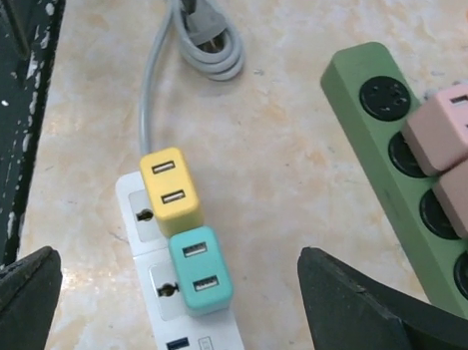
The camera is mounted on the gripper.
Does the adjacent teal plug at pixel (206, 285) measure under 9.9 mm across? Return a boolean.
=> False
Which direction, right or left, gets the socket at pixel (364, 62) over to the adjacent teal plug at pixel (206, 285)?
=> Left.
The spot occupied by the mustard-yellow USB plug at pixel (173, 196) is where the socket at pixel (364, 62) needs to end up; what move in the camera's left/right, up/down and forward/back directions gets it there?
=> 137 mm to the left; 99 mm down; 85 mm back.
